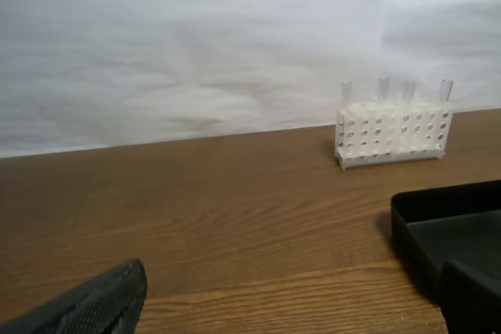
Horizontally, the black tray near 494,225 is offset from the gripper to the right.
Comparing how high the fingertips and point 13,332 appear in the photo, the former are higher.
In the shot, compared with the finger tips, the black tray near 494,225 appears higher.
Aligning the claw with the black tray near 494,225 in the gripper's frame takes 23.3 centimeters right and 14.9 centimeters down.
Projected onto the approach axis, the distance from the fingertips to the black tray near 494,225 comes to 23.5 centimeters.
